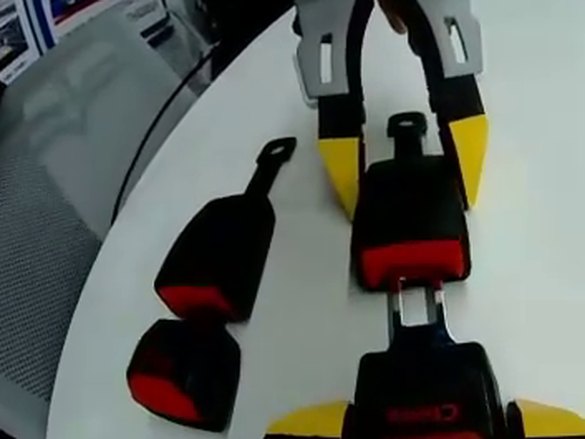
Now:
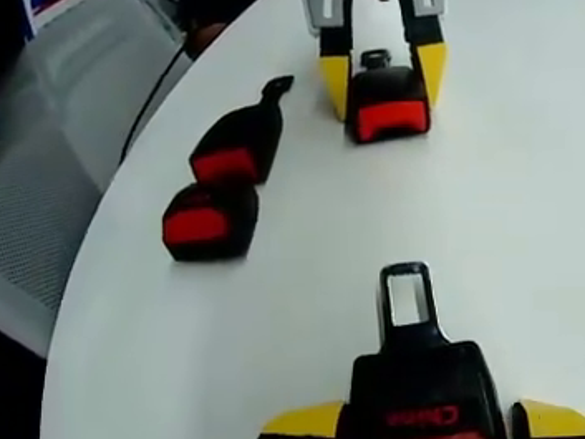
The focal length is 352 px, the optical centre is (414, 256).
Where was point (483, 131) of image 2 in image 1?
[541, 239]
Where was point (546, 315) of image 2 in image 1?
out of view
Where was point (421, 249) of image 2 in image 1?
out of view
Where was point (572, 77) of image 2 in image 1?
out of view
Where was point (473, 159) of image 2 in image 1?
[528, 290]
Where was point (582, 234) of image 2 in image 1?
out of view
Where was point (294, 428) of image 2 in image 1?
on the gripper
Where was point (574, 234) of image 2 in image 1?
out of view
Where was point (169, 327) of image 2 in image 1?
out of view
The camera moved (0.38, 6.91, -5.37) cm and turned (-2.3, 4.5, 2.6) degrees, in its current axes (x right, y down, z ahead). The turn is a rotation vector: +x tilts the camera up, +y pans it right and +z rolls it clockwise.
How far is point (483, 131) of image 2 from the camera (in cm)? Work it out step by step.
Same point in image 1: (541, 239)
Lens distortion: too large to triangulate
Estimated depth ≈ 23.4 cm
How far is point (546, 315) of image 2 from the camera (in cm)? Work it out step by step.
Same point in image 1: out of view, so can't triangulate
Estimated depth ≈ 15.2 cm
